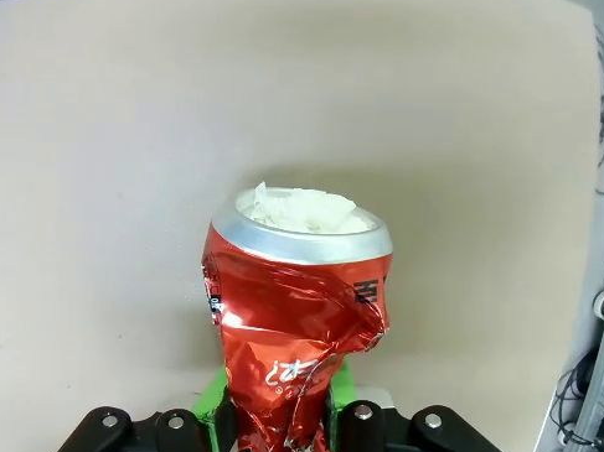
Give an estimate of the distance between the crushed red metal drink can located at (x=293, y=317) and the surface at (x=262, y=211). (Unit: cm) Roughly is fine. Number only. 3
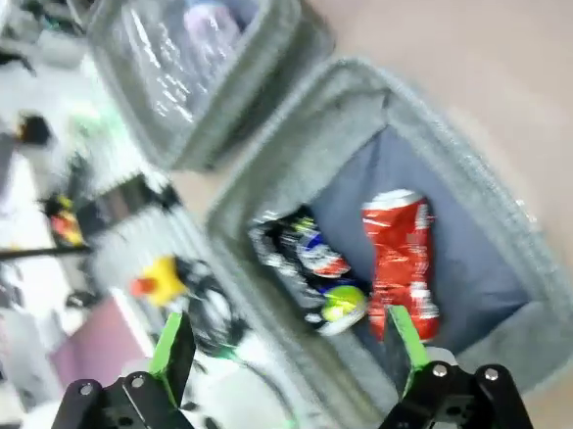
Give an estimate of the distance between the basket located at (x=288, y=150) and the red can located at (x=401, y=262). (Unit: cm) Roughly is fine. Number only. 15
